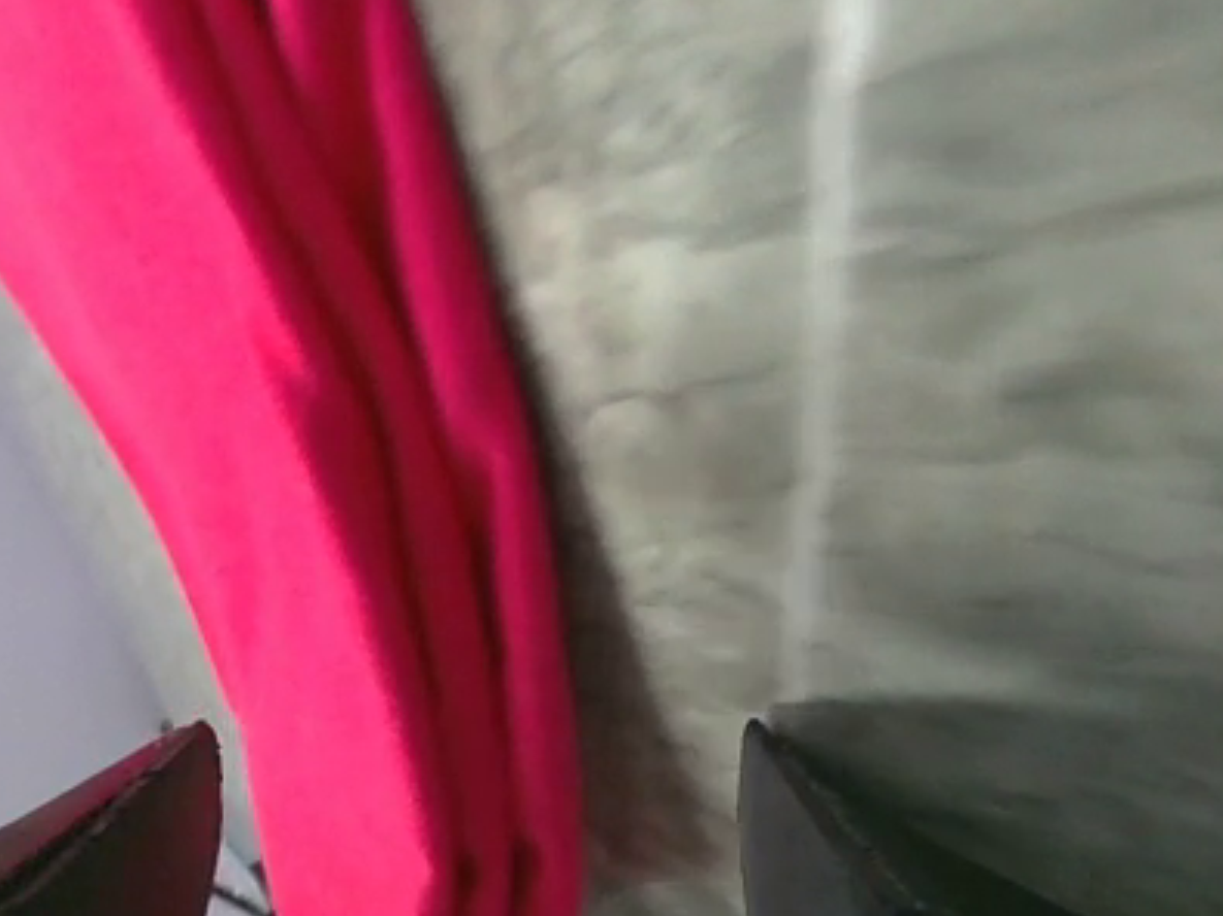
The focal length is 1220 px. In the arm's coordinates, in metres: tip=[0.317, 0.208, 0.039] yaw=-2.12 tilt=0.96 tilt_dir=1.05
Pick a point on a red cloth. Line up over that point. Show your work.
Red cloth: pixel (190, 146)
Spot straight below the gripper: (661, 648)
Error right in the picture ≈ -0.060 m
Error up in the picture ≈ 0.051 m
Picture right, in the arm's axes = (cos(yaw), sin(yaw)) = (cos(-2.12), sin(-2.12)) = (-0.522, -0.853)
Picture up, in the arm's axes = (-sin(yaw), cos(yaw)) = (0.853, -0.522)
Move = error right * picture right + error up * picture up = -0.060 * (-0.522, -0.853) + 0.051 * (0.853, -0.522) = (0.075, 0.025) m
Target = tip + move = (0.317, 0.208) + (0.075, 0.025) = (0.392, 0.233) m
Length of the move = sqrt(0.075^2 + 0.025^2) = 0.079 m
Lined up already (within 0.02 m)? 0.079 >= 0.02, so no
